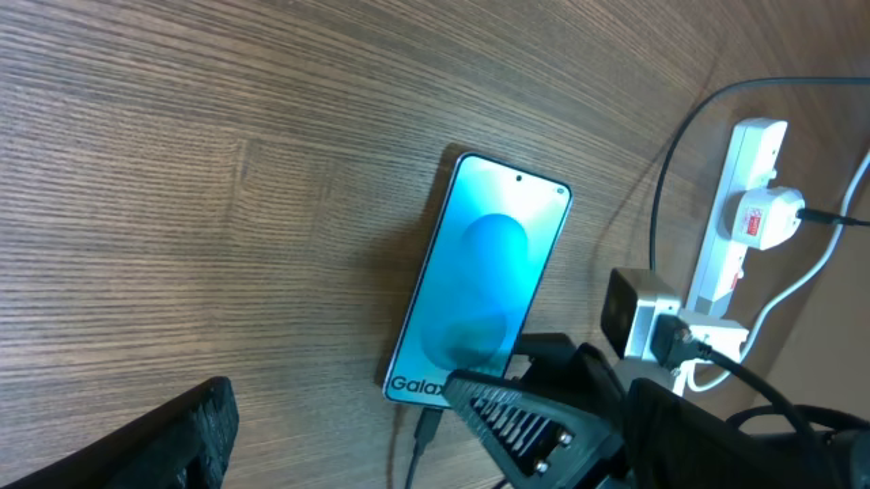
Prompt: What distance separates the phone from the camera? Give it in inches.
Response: Depth: 9.2 inches.

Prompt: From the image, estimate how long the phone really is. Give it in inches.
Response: Maybe 5.6 inches.

